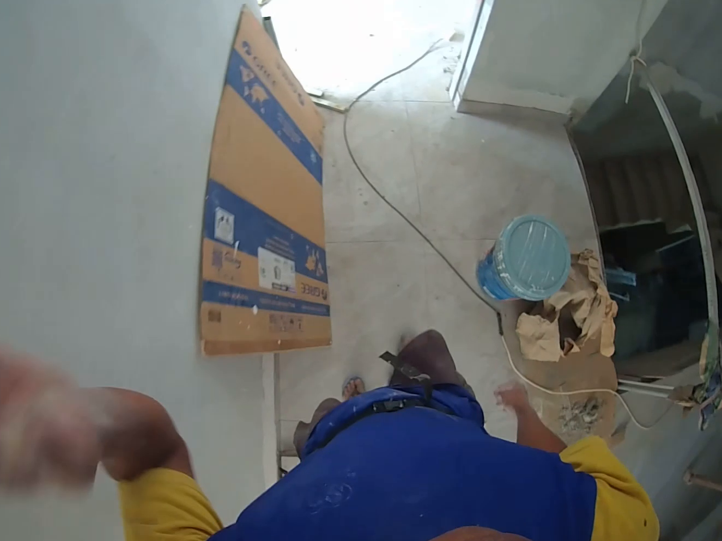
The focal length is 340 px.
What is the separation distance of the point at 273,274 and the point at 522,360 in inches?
46.17

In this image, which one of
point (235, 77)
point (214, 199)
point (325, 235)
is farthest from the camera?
point (325, 235)

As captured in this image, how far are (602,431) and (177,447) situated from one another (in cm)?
186.9

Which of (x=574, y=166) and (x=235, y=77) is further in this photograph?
(x=574, y=166)

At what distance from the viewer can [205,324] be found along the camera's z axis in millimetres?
655

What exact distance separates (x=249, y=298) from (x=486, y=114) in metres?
1.54

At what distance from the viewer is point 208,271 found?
0.69 metres

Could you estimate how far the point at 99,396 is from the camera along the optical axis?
157 millimetres

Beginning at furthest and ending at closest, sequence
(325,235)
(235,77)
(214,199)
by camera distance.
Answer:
(325,235) > (235,77) > (214,199)

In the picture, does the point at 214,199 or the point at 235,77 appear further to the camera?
the point at 235,77

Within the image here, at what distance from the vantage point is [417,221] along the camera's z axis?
4.996 feet

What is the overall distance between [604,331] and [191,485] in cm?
150.7

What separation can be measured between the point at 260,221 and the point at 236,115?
319 mm

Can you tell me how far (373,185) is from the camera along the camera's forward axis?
1.52 meters

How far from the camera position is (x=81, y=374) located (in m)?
0.34

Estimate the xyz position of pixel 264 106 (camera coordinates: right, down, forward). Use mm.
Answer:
(-313, -552, 993)

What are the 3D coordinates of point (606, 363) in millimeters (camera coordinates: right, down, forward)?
(1264, 474, 1317)

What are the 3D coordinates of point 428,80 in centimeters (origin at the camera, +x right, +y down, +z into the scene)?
(41.5, -108.5, 168.0)

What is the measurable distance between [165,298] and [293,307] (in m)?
0.58

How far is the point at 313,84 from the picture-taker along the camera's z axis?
1.65 meters

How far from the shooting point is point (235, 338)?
767 mm

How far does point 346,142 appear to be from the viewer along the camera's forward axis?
5.224 feet
